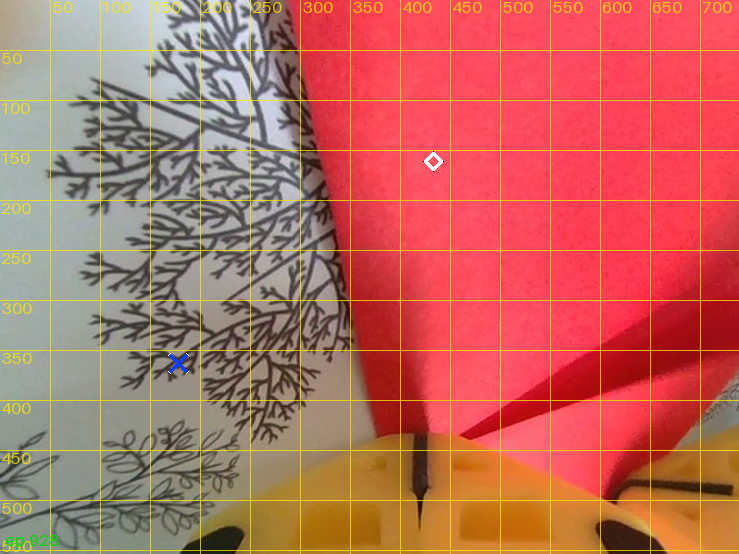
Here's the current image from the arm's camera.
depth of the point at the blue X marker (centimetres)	7.3
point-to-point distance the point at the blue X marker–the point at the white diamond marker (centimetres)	4.2
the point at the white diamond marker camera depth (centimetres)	7.7
